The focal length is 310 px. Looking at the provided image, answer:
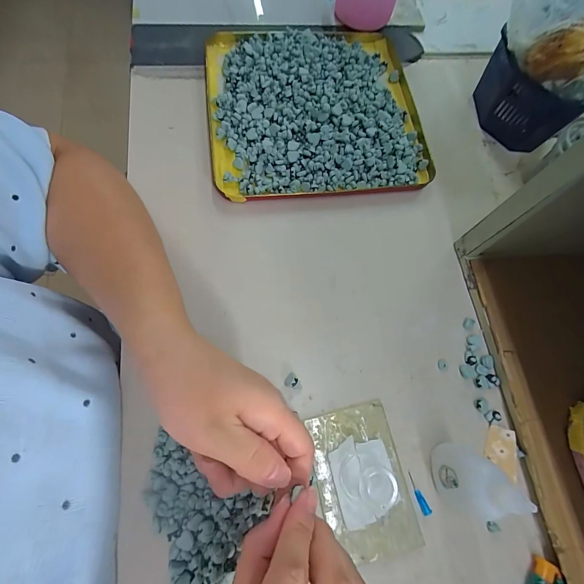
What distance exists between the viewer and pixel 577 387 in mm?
273

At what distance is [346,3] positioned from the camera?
42.5cm

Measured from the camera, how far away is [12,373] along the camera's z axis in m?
0.191

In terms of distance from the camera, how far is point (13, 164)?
0.215m

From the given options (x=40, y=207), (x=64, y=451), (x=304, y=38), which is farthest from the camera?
(x=304, y=38)

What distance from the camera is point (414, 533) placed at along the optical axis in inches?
9.35

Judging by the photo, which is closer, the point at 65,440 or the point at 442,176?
the point at 65,440

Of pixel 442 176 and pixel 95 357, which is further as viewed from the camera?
pixel 442 176

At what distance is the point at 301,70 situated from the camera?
1.188ft

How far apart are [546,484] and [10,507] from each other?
36.9 centimetres

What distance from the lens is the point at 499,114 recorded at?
374mm

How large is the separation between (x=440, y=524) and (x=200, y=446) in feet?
0.679

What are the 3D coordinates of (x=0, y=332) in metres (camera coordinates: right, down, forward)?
(-0.184, 0.026, 0.197)

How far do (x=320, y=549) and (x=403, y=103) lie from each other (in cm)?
44.4

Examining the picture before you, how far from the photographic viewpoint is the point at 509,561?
24.0cm

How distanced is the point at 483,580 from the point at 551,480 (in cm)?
9.2

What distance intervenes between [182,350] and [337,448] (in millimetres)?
157

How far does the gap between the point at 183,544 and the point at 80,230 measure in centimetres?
23.5

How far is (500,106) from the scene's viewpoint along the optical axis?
0.368 metres

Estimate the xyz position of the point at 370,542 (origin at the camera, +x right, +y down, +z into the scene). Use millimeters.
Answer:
(59, 187, 233)

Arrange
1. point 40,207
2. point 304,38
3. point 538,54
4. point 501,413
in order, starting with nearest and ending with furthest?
point 40,207 → point 501,413 → point 538,54 → point 304,38

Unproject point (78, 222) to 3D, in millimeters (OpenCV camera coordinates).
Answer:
(-155, -51, 227)

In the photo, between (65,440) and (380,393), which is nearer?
(65,440)
